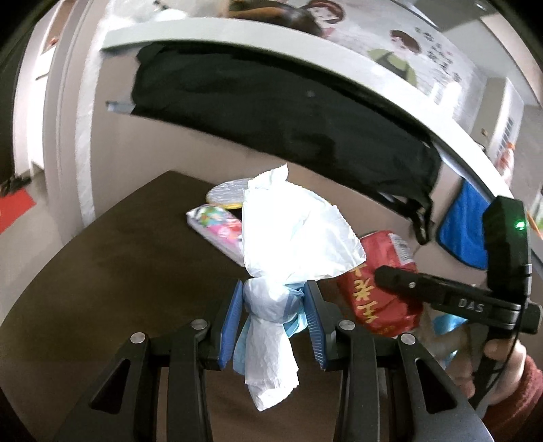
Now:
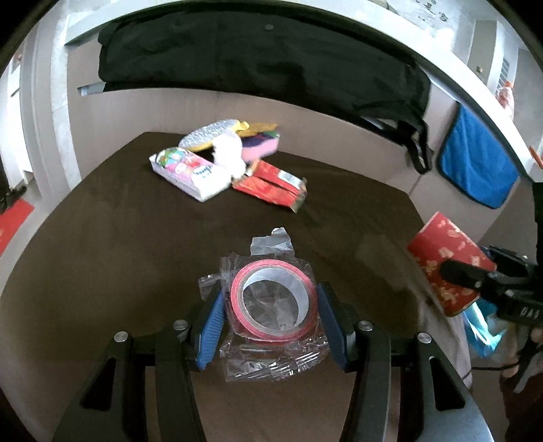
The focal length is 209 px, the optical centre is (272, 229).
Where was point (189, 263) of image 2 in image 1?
hidden
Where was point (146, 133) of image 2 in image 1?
[171, 172]
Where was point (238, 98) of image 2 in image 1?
[268, 159]
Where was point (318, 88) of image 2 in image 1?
[344, 162]
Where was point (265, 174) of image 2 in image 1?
hidden
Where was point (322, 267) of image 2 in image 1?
hidden
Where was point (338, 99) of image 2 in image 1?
[359, 174]
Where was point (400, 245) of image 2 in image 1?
hidden
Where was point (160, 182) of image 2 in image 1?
[196, 236]
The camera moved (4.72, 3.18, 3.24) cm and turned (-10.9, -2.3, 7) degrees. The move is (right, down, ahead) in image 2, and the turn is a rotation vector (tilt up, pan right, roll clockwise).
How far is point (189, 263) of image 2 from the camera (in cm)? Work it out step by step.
Same point in image 1: hidden, so can't triangulate
Depth: about 17.6 cm
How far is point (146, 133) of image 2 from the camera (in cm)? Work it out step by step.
Same point in image 1: (171, 172)
Lens distortion: too large to triangulate
Depth: about 34.2 cm
